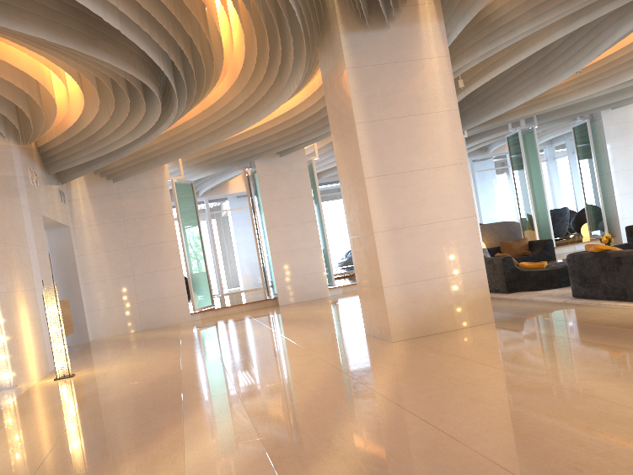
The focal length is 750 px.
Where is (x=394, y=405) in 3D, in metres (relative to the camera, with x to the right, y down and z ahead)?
(0.55, 1.18, 5.23)

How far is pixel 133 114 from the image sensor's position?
11.9 meters

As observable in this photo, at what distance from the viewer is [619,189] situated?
19.6 metres

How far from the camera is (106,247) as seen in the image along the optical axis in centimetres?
1741

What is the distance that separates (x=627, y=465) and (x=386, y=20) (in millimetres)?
5986

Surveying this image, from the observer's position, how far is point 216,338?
12.3 m

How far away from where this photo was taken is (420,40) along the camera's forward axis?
339 inches

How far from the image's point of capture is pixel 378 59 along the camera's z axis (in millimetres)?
8501

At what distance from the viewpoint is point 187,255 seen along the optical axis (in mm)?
17873

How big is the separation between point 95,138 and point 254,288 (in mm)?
12811

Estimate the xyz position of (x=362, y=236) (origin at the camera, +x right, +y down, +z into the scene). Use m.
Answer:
(0.55, -0.01, 8.90)

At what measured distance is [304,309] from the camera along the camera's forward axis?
50.6 feet

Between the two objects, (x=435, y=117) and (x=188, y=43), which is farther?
(x=188, y=43)

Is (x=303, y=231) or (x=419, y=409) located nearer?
(x=419, y=409)

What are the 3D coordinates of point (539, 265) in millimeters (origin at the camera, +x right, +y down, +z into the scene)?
(3399, 432, 11370)

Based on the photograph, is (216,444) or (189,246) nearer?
(216,444)

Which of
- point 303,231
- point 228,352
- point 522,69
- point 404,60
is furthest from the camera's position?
point 303,231

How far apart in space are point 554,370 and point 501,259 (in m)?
6.06

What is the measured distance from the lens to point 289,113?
14874 mm

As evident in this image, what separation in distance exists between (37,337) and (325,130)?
709 centimetres

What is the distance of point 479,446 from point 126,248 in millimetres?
14593

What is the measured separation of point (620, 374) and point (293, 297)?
1314 cm

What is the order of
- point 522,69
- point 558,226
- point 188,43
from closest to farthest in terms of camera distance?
1. point 188,43
2. point 522,69
3. point 558,226
